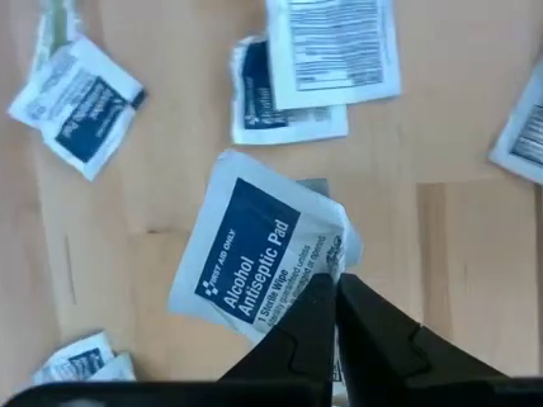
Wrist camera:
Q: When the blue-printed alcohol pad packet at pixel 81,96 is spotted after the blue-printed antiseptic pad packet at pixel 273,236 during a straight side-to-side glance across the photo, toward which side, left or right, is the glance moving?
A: Left.
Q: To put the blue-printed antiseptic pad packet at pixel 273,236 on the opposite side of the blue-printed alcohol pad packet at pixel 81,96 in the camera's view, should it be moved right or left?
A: Left.
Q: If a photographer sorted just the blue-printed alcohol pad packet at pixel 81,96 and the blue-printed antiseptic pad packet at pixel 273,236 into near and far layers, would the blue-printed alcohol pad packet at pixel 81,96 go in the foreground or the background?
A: The background.
